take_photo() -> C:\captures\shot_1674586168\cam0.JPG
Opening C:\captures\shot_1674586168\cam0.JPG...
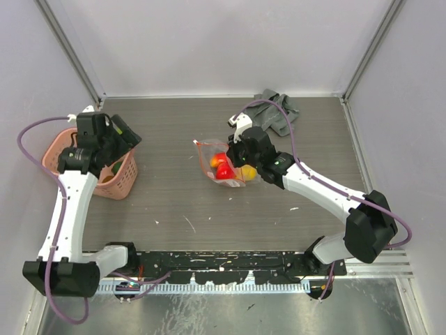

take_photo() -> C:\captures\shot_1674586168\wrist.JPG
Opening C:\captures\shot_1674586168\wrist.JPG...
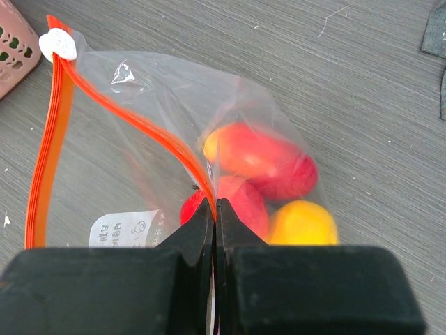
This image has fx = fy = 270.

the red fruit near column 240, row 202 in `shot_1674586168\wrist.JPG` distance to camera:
0.233 meters
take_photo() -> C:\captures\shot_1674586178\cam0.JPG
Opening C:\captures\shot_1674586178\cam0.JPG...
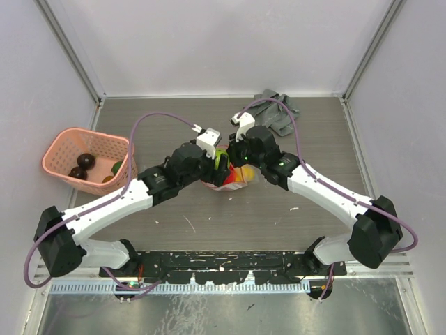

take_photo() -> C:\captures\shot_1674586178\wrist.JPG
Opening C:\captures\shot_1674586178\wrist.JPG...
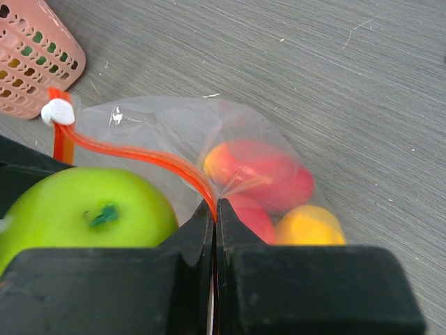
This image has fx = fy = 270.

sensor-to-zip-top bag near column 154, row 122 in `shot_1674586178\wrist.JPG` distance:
0.388 meters
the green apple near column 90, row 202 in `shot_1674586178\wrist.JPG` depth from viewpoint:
0.103 meters
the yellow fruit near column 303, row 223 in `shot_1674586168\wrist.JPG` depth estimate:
0.239 meters
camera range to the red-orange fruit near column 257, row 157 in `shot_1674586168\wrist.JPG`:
0.263 meters
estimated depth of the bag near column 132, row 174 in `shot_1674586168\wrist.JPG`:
0.343 meters
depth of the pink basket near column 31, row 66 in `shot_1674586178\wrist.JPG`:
0.355 meters
